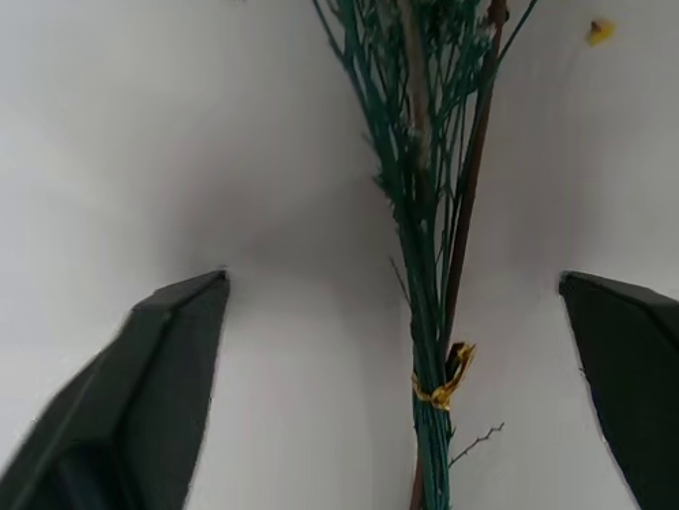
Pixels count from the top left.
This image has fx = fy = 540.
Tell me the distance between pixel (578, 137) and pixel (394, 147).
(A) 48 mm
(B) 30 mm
(A) 48 mm

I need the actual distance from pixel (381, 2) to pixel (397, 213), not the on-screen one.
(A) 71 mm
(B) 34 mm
(B) 34 mm

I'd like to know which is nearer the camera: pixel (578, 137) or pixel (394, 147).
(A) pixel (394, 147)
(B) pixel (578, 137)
(A) pixel (394, 147)

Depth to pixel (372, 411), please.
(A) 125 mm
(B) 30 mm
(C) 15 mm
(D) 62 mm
(A) 125 mm

